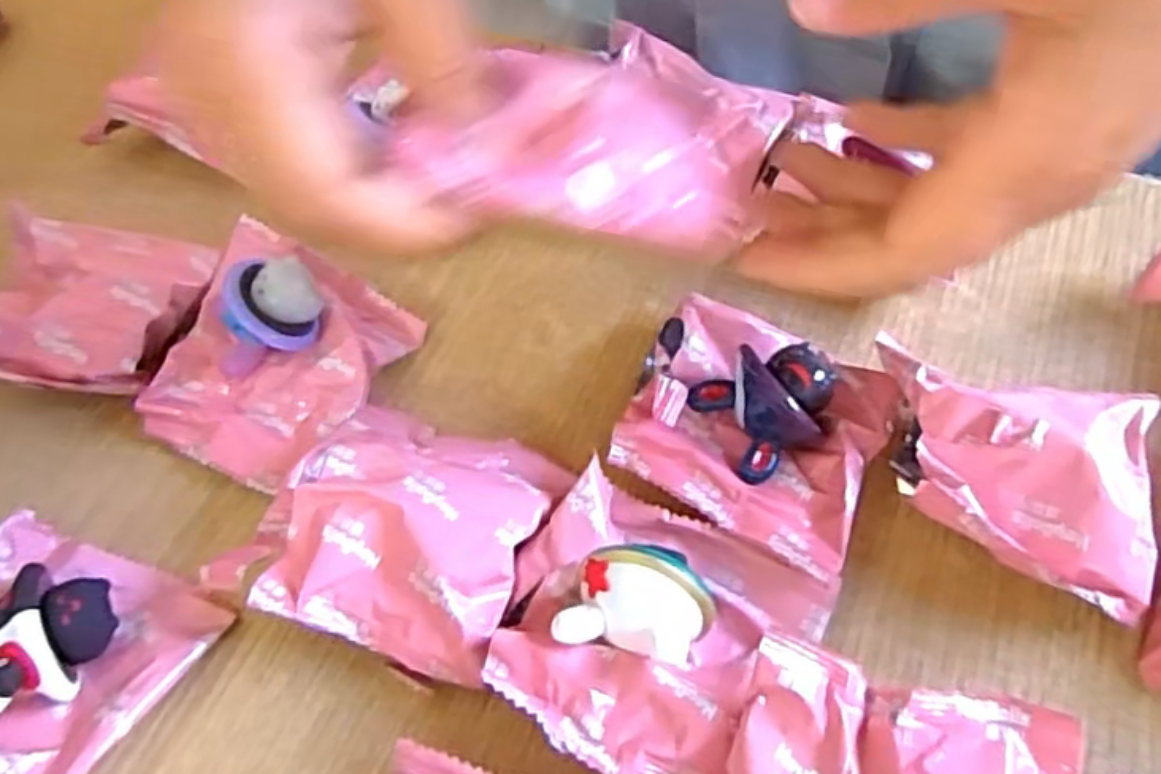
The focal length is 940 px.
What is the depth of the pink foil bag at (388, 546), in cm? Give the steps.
Edge pixels: (214, 562), (480, 685)
Real span ≈ 7.8 cm
Span in pixels = √((480 - 214)² + (685 - 562)²) = 293 px
Depth = focal length · real span / span in pixels = 940 · 7.8 / 293 = 25.0 cm
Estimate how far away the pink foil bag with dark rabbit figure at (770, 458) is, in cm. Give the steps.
Edge pixels: (636, 383), (862, 484)
Real span ≈ 6.8 cm
Span in pixels = √((862 - 636)² + (484 - 383)²) = 248 px
Depth = focal length · real span / span in pixels = 940 · 6.8 / 248 = 25.8 cm
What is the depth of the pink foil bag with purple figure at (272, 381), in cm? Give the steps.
Edge pixels: (337, 268), (216, 473)
Real span ≈ 7.3 cm
Span in pixels = √((337 - 216)² + (473 - 268)²) = 238 px
Depth = focal length · real span / span in pixels = 940 · 7.3 / 238 = 28.8 cm
